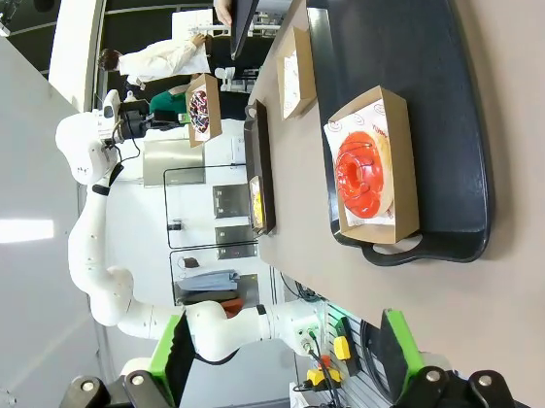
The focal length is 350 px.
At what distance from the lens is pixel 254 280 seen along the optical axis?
4.377m

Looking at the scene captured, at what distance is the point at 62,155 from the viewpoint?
10.957ft

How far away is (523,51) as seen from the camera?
0.176m

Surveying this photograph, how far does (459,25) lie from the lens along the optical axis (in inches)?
8.23

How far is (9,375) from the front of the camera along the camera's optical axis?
181.7 cm

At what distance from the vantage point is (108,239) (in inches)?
161.09

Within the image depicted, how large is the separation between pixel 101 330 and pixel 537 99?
4495 millimetres

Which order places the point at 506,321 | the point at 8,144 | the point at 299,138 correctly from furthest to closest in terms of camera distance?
the point at 8,144, the point at 299,138, the point at 506,321

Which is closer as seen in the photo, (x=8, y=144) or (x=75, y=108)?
(x=8, y=144)

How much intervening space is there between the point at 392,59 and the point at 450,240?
19.1 centimetres

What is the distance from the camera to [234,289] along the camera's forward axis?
4208 mm

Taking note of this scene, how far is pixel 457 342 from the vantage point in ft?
0.847

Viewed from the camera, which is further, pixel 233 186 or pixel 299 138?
pixel 233 186

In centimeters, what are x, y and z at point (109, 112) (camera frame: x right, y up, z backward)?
(-35.3, 20.2, -69.3)

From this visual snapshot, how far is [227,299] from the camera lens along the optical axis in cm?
414.2

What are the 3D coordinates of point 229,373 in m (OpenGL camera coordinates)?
(-0.549, -2.123, -4.060)

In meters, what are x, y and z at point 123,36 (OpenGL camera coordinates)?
(-1.902, 2.160, -3.899)

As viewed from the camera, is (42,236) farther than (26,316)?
Yes

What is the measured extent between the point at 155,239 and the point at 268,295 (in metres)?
1.593

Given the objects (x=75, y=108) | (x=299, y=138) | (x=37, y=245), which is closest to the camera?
(x=299, y=138)

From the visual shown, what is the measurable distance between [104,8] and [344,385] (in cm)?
484.9

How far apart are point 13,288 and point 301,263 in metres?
2.567

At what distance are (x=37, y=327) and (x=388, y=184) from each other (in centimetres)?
315.8
